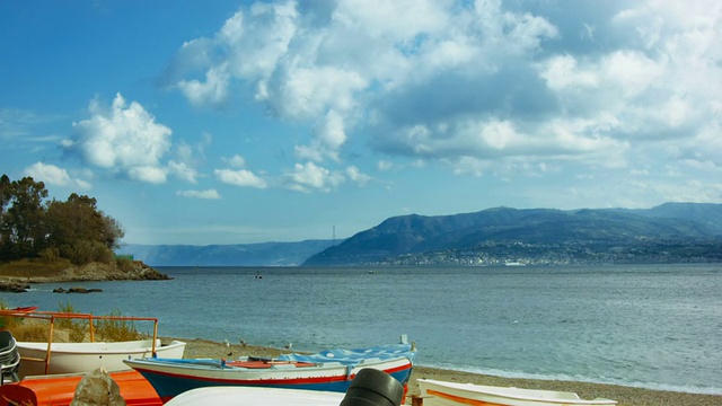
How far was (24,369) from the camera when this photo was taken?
13.8 m

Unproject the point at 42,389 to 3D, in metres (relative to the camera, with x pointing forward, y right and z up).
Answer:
(10.67, -4.89, -2.87)

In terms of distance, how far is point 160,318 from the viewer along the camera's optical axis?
46.2 m

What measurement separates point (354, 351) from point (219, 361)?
12.7ft

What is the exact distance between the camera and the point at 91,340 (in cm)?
1586

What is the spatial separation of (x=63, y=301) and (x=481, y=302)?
36.4 metres

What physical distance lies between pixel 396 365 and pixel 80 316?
7.25 meters

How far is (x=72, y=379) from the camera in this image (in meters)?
11.7

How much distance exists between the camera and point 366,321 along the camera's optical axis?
4425cm

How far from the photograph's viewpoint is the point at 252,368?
11.5 meters

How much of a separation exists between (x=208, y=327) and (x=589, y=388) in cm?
2597

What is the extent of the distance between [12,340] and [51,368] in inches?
101

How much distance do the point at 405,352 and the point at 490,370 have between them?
11.1 meters

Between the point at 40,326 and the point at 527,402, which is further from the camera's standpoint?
the point at 40,326

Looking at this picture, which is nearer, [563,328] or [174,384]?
[174,384]

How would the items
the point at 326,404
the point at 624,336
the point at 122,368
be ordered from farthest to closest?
the point at 624,336 > the point at 122,368 > the point at 326,404

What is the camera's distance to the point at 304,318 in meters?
47.2

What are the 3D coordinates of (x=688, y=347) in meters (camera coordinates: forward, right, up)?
(31.91, 15.05, -6.66)

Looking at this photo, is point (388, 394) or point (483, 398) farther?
point (483, 398)

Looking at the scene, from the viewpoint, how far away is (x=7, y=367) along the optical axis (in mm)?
11039

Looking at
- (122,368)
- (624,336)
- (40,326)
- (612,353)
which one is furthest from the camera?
(624,336)

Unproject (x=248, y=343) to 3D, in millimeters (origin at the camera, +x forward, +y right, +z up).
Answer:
(32281, -5214, -6525)

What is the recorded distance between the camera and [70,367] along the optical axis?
13672 mm
